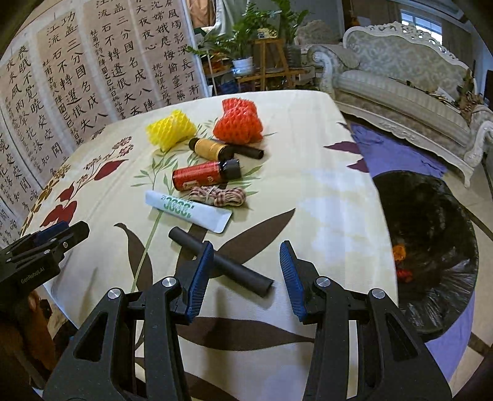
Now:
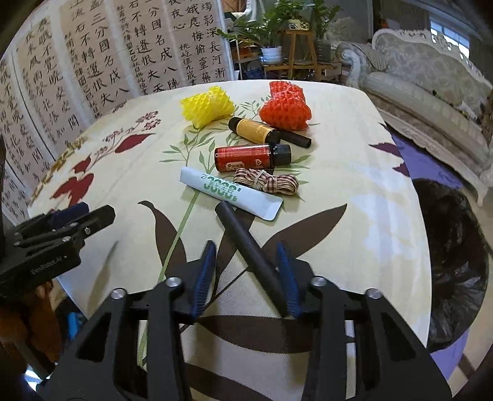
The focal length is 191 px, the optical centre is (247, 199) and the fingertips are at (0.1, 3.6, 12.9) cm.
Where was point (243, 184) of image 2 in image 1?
[197, 201]
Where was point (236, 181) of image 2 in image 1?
[191, 199]
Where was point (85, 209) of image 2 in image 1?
[64, 227]
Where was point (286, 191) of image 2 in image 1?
[234, 203]
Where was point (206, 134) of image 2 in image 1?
[170, 157]
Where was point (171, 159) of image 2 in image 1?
[141, 183]
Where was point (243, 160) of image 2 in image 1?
[197, 179]
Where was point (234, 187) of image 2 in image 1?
[188, 205]
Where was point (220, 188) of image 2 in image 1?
[177, 206]
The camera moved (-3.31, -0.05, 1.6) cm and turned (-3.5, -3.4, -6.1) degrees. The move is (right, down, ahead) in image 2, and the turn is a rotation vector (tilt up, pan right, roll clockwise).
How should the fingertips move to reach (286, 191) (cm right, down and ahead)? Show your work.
Same point in image 1: (234, 203)
Lens distortion: small
Corrected for the turn = (234, 203) rotated by (3.5, 3.4, 6.1) degrees = (246, 191)
Disparity in x = 246 - 286 = -40 px
Pixels from centre = 246 - 247 = -1 px
Depth = (focal length · move right - pixels from centre · move ahead) / disparity = (191 · (-3.31) - (-1) · 1.6) / (-40) = (-632.21 - (-1.6)) / (-40) = -630.61 / (-40) = 15.8 cm
Right of the camera = (x - centre x) · depth / focal length = (286 - 247) · 15.8 / 191 = 3.2 cm
Down from the camera = (y - centre y) · depth / focal length = (191 - 199) · 15.8 / 191 = -0.7 cm
Offset = (right, down, depth) - fingertips = (3.2, -0.7, 15.8) - (0.1, 3.6, 12.9) = (3.1, -4.3, 2.9) cm
Between the fingers? no
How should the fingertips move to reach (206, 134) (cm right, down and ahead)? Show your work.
Same point in image 1: (170, 157)
Lens distortion: too large to triangulate
Depth ≈ 24.3 cm
Right of the camera ≈ -5.5 cm
Down from the camera ≈ -8.7 cm
Offset = (right, down, depth) - fingertips = (-5.5, -8.7, 24.3) - (0.1, 3.6, 12.9) = (-5.6, -12.3, 11.4) cm
Between the fingers? no
